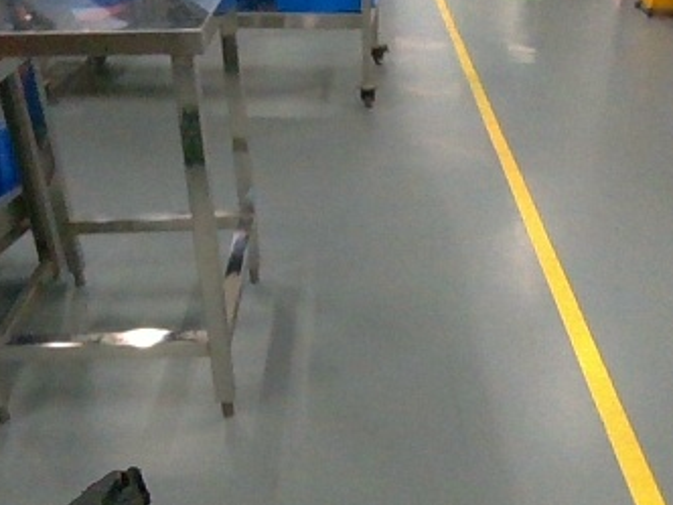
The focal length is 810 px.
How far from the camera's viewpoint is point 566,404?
1697 millimetres

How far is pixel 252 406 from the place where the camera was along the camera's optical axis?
5.671 feet

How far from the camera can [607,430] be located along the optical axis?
1.615 m

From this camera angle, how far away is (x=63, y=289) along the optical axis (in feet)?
7.320

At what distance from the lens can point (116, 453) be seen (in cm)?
161.6

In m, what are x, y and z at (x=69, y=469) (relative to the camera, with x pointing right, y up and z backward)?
(-0.512, -0.420, -1.578)

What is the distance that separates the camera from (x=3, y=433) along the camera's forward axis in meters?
1.686

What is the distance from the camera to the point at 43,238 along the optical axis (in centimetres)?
216.0

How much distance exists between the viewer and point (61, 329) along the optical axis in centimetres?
204.2

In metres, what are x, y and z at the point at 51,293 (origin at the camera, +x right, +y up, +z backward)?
(-0.752, -0.111, -2.210)

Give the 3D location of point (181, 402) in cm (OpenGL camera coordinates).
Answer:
(-33.1, -32.4, -175.4)

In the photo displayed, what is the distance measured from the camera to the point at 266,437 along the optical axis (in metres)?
1.642
